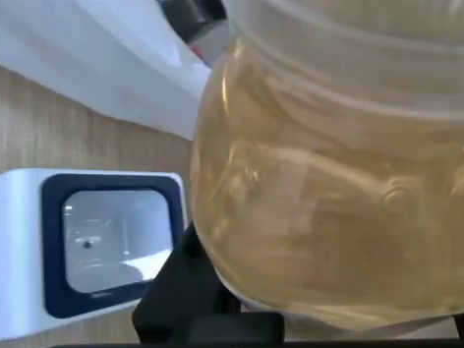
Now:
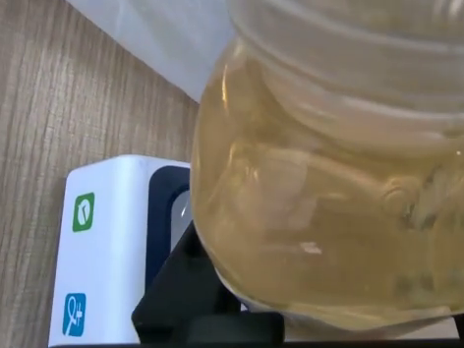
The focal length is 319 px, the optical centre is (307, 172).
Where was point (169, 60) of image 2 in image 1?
[64, 79]
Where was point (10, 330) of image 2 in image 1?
out of view
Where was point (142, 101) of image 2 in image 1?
[42, 117]
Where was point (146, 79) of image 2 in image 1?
[45, 96]
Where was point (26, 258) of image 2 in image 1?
out of view
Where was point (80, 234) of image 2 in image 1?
out of view
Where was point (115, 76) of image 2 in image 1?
[12, 98]
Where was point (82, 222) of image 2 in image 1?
out of view
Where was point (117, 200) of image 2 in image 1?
[12, 206]
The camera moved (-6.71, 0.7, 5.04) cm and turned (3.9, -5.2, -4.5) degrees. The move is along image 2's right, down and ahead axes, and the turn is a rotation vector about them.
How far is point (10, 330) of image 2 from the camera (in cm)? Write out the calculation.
Match in image 1: out of view, so can't triangulate
Depth ≈ 13.8 cm
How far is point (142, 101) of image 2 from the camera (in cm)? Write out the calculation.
Match in image 1: (42, 117)
Lens distortion: too large to triangulate
Depth ≈ 20.8 cm
